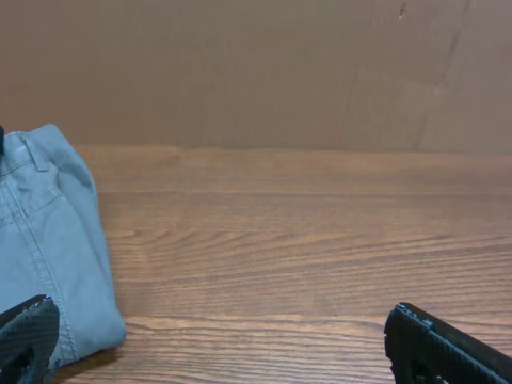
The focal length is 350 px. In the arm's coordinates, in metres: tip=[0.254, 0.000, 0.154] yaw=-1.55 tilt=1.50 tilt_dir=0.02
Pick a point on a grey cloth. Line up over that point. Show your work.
Grey cloth: pixel (32, 256)
Going straight down, the gripper lands: below the image
Error right in the image ~ -0.140 m
Error up in the image ~ 0.135 m
Image right, in the arm's axes = (cos(yaw), sin(yaw)) = (cos(-1.55), sin(-1.55)) = (0.021, -1.000)
Image up, in the arm's axes = (-sin(yaw), cos(yaw)) = (1.000, 0.021)
Move = error right * image right + error up * image up = -0.140 * (0.021, -1.000) + 0.135 * (1.000, 0.021) = (0.132, 0.143) m
New position = tip + move = (0.254, 0.000) + (0.132, 0.143) = (0.386, 0.143) m
Length of the move = sqrt(0.132**2 + 0.143**2) = 0.195 m
Lined up to begin with (within 0.02 m)? 0.195 >= 0.02, so no
